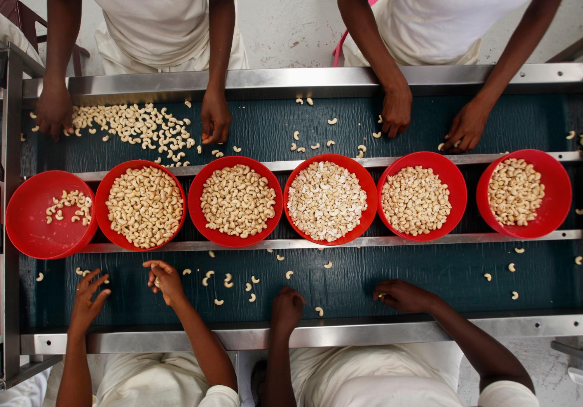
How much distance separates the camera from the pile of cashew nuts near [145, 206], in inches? It's about 36 in away.
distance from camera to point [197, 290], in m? That's 1.02 m.
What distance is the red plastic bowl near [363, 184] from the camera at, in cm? The depth is 94 cm.
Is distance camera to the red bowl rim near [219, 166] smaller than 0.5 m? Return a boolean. False
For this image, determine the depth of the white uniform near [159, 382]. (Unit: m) About 0.97 m.
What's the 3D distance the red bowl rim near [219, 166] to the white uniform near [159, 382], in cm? They're about 63 cm apart.
